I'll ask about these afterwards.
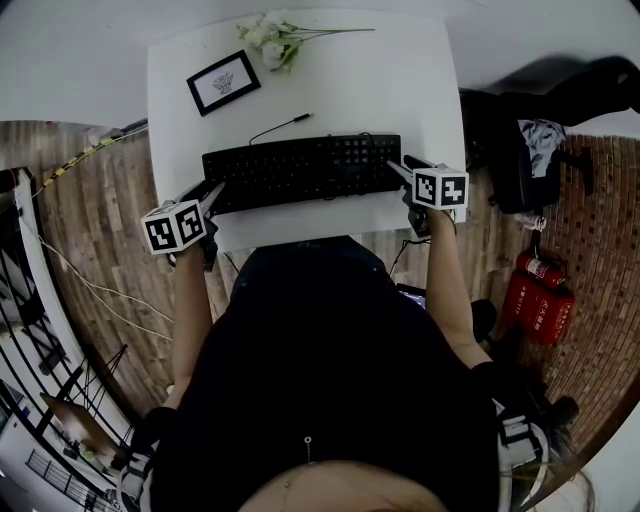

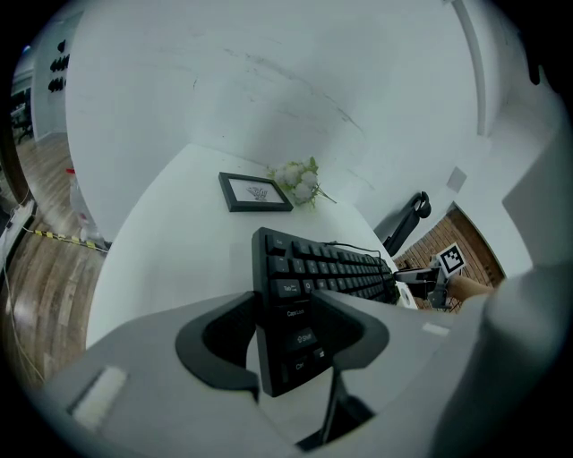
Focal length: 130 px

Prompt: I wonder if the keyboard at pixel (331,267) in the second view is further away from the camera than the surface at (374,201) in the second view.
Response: no

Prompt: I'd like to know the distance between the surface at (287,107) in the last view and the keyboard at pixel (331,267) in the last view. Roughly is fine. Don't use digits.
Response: forty-four centimetres

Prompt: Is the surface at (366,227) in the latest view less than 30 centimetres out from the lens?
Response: no

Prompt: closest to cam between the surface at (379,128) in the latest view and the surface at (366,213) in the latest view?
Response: the surface at (379,128) in the latest view

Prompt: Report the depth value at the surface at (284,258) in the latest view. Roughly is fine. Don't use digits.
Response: eleven centimetres

